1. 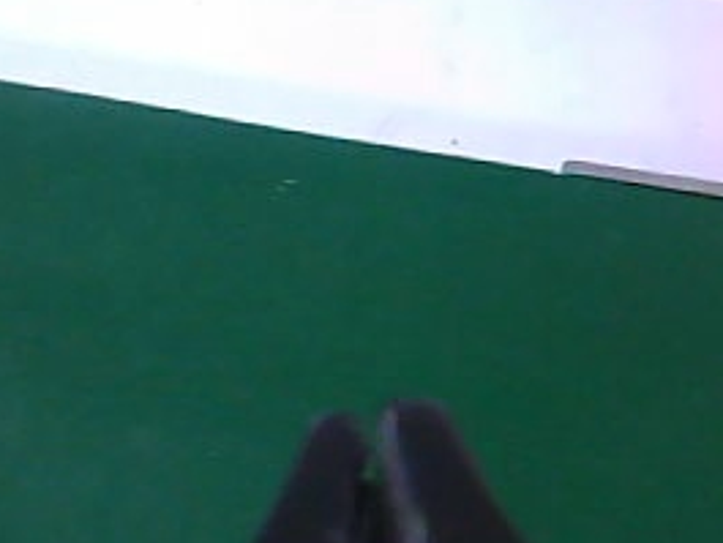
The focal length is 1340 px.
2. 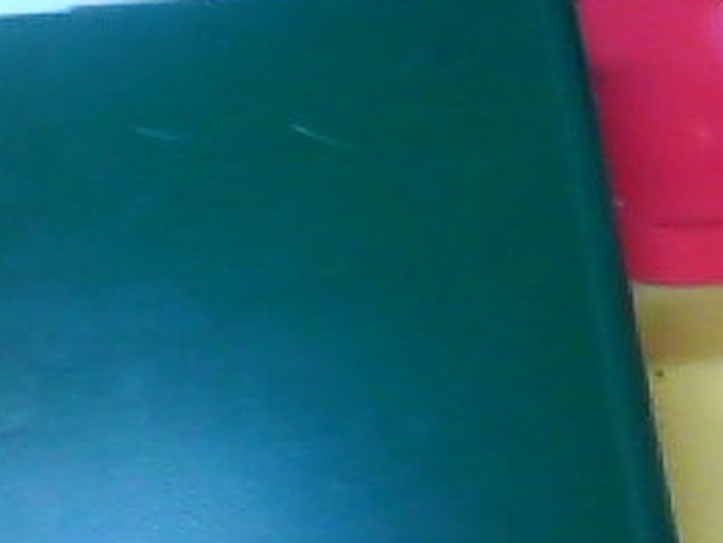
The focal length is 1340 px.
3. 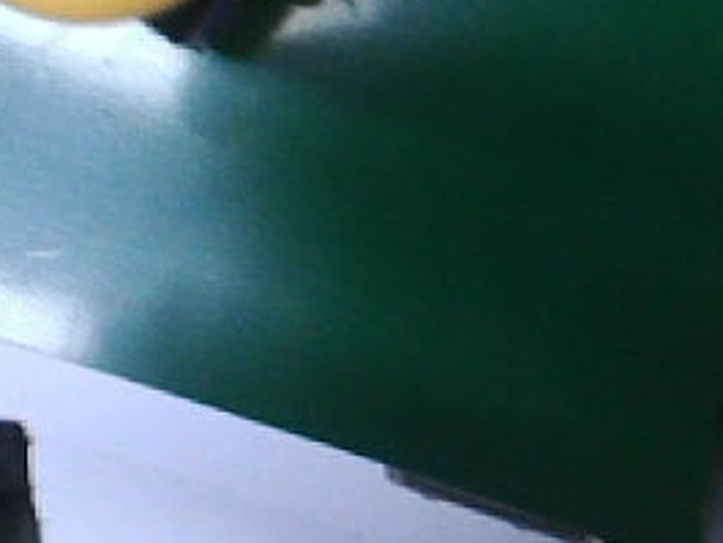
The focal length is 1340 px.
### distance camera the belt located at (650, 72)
About 20.8 centimetres.

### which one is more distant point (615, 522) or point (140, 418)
Point (140, 418).

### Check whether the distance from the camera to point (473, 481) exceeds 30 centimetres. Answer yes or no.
No.

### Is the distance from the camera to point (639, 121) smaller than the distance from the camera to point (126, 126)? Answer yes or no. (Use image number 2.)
No.

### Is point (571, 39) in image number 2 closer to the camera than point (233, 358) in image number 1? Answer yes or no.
Yes.

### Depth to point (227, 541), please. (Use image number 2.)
About 25.7 centimetres.

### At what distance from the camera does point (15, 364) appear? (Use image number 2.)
About 26.5 centimetres.

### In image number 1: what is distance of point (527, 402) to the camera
About 33.8 centimetres.

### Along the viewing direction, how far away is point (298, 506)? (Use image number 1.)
About 9.6 centimetres.

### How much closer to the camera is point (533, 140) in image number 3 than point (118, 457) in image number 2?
5.2 centimetres.

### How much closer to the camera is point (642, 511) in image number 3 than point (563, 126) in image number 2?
6.2 centimetres.

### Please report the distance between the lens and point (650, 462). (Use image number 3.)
About 21.6 centimetres.

